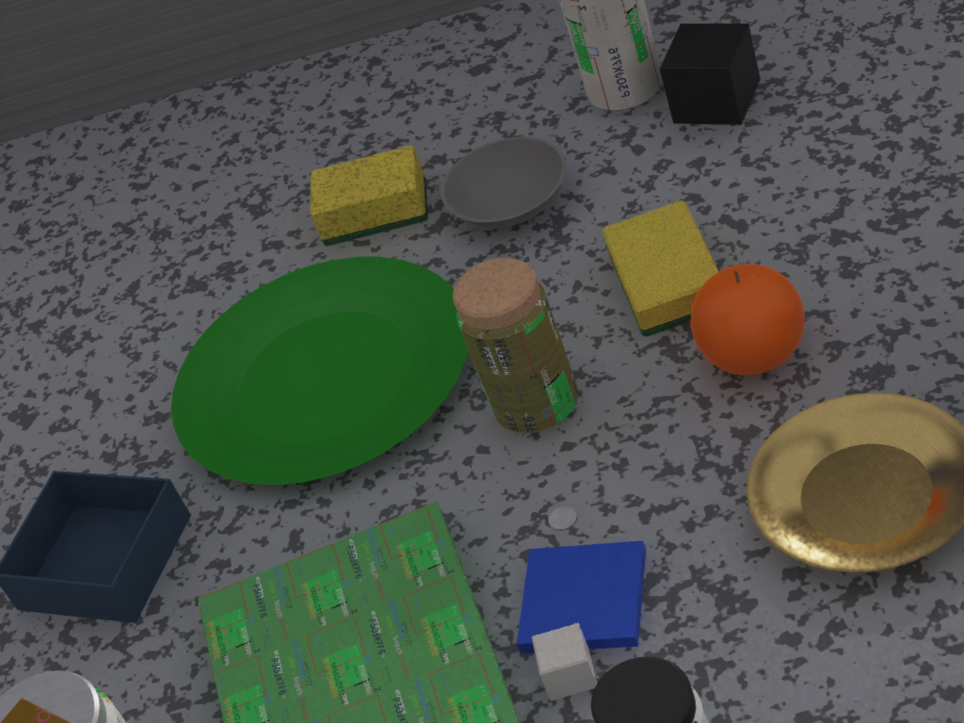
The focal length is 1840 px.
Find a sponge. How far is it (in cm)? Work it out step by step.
Pixel: (660, 265)
Edge pixels: (622, 284), (707, 249)
Size in the image = sqrt((707 - 622)^2 + (284 - 249)^2) = 92 px
Physical size ≈ 6.7 cm
Depth = focal length * physical size / size in the image = 1840 * 6.7 / 92 = 134.0 cm
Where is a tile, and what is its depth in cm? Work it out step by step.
Pixel: (585, 593)
Edge pixels: (523, 600), (642, 593)
Size in the image = sqrt((642 - 523)^2 + (600 - 593)^2) = 119 px
Physical size ≈ 7.8 cm
Depth = focal length * physical size / size in the image = 1840 * 7.8 / 119 = 120.6 cm
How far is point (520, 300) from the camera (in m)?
1.22
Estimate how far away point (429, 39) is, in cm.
168.9
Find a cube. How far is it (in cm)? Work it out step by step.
Pixel: (710, 73)
Edge pixels: (710, 24), (710, 123)
Size in the image = 123 - 24 = 99 px
Physical size ≈ 8.0 cm
Depth = focal length * physical size / size in the image = 1840 * 8.0 / 99 = 148.7 cm
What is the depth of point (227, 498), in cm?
133.7
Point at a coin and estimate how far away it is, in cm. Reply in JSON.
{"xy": [562, 518], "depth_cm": 123.3}
